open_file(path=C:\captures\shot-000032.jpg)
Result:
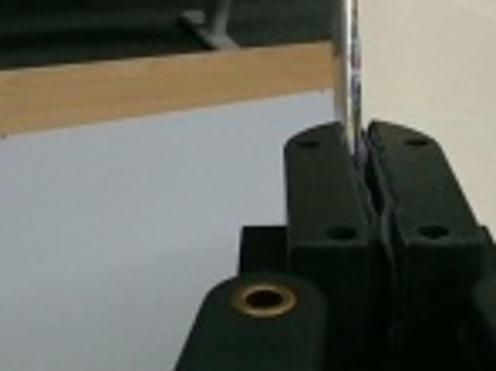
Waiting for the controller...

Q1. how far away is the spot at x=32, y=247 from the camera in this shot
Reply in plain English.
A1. About 31.7 centimetres.

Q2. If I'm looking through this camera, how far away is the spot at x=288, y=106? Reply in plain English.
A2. I'd estimate 46.3 centimetres.

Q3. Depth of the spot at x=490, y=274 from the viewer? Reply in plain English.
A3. 8.0 centimetres, roughly.

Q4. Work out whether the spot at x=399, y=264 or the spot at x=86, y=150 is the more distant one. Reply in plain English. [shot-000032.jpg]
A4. Looks like the spot at x=86, y=150.

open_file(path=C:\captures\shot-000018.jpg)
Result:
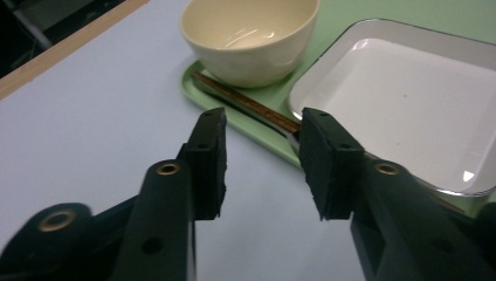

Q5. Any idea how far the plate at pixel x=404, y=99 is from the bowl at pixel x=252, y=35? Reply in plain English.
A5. That's roughly 16.7 centimetres.

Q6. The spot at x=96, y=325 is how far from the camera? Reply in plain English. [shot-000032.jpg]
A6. Roughly 28.6 centimetres.

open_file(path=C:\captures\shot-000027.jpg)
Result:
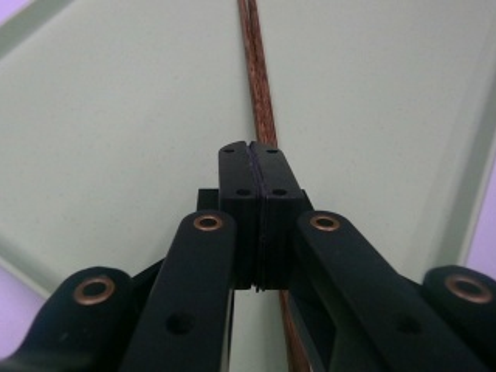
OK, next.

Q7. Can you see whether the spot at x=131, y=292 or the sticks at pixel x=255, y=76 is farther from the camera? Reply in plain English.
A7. The sticks at pixel x=255, y=76 is further.

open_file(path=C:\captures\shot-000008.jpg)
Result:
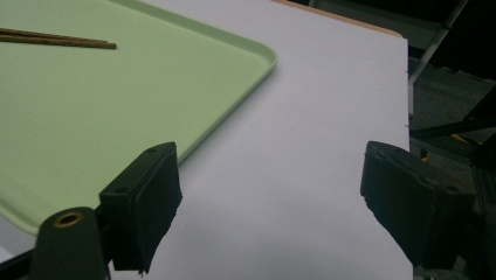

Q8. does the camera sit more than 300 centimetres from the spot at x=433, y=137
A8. no

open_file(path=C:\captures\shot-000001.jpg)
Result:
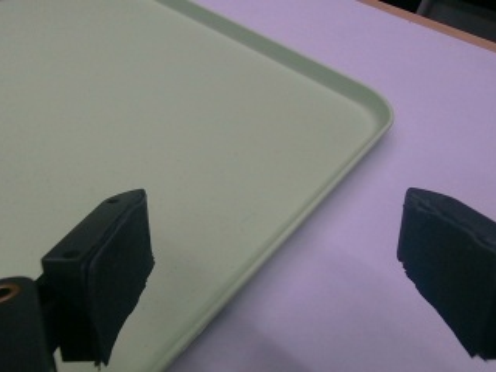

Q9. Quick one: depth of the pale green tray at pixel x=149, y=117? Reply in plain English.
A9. Roughly 21.0 centimetres from the viewpoint.

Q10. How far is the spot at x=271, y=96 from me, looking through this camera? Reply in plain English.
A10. It's about 24.2 centimetres away.

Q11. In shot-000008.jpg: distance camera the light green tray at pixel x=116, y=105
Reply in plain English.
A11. Around 20.7 centimetres.

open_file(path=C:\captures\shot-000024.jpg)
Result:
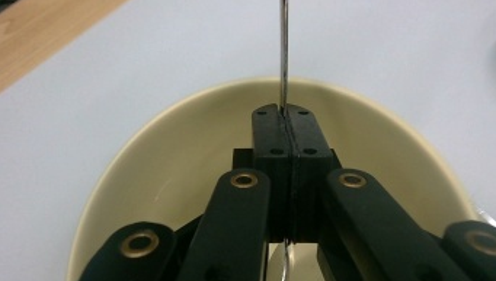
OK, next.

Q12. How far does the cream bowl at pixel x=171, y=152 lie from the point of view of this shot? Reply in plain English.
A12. It's about 12.2 centimetres away.

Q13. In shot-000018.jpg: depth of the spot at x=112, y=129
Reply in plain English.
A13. Close to 25.5 centimetres.

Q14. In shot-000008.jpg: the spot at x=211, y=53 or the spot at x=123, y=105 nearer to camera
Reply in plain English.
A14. The spot at x=123, y=105 is closest.

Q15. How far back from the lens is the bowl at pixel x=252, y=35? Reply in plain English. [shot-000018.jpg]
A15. I'd estimate 28.2 centimetres.

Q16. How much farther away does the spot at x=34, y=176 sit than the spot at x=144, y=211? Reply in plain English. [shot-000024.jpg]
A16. The spot at x=34, y=176 is 7.0 centimetres farther back.

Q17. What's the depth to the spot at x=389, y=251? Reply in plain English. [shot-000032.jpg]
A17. I'd say 8.8 centimetres.

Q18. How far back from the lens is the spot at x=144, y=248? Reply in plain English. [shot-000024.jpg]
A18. I'd estimate 6.1 centimetres.

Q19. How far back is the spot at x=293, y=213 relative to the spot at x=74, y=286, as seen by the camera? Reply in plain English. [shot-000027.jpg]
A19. Approximately 2.5 centimetres.

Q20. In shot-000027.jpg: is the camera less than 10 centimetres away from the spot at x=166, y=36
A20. no

